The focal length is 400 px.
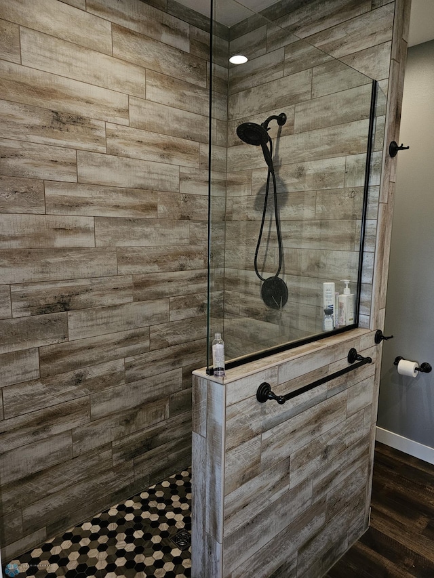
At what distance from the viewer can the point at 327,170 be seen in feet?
5.49

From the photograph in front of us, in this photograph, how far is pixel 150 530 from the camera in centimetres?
201

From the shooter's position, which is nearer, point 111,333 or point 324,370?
point 324,370

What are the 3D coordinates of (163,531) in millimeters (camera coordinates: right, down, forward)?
(-272, 1227, 2008)

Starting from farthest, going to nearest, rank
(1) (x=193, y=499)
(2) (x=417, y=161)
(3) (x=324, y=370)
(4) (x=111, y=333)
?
(2) (x=417, y=161)
(4) (x=111, y=333)
(3) (x=324, y=370)
(1) (x=193, y=499)

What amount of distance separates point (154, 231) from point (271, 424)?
48.8 inches

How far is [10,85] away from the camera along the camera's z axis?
1.63 m

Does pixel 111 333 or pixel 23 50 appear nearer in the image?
pixel 23 50

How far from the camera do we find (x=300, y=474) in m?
1.57

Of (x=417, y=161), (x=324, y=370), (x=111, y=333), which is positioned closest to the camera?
(x=324, y=370)

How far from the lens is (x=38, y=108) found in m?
1.70

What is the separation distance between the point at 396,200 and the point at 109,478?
2.48 meters

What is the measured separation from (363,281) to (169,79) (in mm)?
1485

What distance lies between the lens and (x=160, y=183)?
219 centimetres

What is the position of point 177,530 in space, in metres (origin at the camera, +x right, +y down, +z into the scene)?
(-0.20, 1.23, 2.02)

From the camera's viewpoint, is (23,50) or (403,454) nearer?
(23,50)

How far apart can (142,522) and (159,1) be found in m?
2.71

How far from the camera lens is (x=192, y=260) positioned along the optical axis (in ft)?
7.89

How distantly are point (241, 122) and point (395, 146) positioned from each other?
3.02 feet

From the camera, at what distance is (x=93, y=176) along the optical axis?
1.91 m

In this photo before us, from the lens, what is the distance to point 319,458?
1.67 m

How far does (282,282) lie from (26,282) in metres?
1.11

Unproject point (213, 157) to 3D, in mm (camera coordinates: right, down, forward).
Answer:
(-12, -408, 1233)
